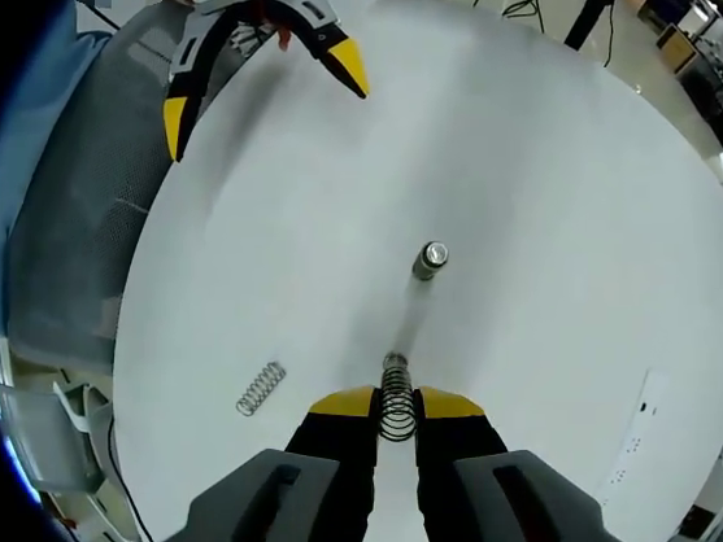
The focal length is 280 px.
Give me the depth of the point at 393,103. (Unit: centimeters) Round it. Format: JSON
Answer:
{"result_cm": 22}
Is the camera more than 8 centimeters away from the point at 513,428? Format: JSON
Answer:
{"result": true}
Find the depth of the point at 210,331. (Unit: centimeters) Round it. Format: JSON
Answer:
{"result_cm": 20}
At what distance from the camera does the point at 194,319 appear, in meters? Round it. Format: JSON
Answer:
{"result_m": 0.21}
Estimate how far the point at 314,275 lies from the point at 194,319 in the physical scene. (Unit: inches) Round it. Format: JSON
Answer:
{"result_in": 5}
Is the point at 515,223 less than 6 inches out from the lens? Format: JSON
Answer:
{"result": false}
